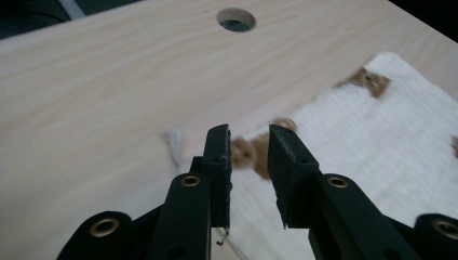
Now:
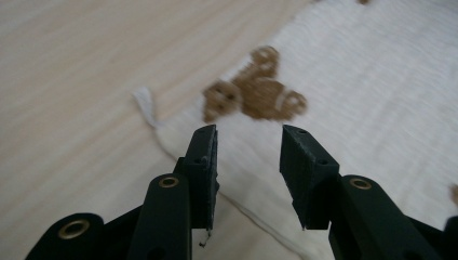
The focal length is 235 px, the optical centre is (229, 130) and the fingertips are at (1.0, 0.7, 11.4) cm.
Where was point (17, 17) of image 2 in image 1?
[77, 76]
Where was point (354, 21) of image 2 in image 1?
[365, 112]
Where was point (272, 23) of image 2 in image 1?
[296, 100]
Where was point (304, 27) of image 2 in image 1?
[322, 109]
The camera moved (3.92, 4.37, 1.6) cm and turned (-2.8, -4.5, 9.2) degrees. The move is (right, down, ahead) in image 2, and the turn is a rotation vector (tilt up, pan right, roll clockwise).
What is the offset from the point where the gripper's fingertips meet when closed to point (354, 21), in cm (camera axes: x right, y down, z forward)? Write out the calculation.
In image 1: (365, 112)
Lens distortion: small
Without the rotation = (365, 112) rotated by (2.8, 4.5, -9.2) degrees = (386, 75)
Parallax in y = 75 − 21 = 54 px
Pixels from centre = 75 − 130 = -55 px
Depth = (focal length × move down − pixels from centre × move ahead) ÷ parallax = (235 × 4.37 − (-55) × 1.6) ÷ 54 = (1026.95 − (-88)) ÷ 54 = 1114.95 ÷ 54 = 20.6 cm
Right of the camera ≈ 11.1 cm
Down from the camera ≈ -9.7 cm
Offset = (right, down, depth) − fingertips = (11.1, -9.7, 20.6) − (1.0, 0.7, 11.4) = (10.1, -10.4, 9.2) cm
Between the fingers? no
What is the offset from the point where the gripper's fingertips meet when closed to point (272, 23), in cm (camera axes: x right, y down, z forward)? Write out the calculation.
In image 1: (296, 100)
Lens distortion: small
Without the rotation = (296, 100) rotated by (2.8, 4.5, -9.2) degrees = (310, 75)
Parallax in y = 75 − 23 = 52 px
Pixels from centre = 75 − 130 = -55 px
Depth = (focal length × move down − pixels from centre × move ahead) ÷ parallax = (235 × 4.37 − (-55) × 1.6) ÷ 52 = (1026.95 − (-88)) ÷ 52 = 1114.95 ÷ 52 = 21.4 cm
Right of the camera = (x − centre x) × depth ÷ focal length = (272 − 229) × 21.4 ÷ 235 = 3.9 cm
Down from the camera = (y − centre y) × depth ÷ focal length = (23 − 130) × 21.4 ÷ 235 = -9.7 cm
Offset = (right, down, depth) − fingertips = (3.9, -9.7, 21.4) − (1.0, 0.7, 11.4) = (2.9, -10.4, 10.0) cm
Between the fingers? no
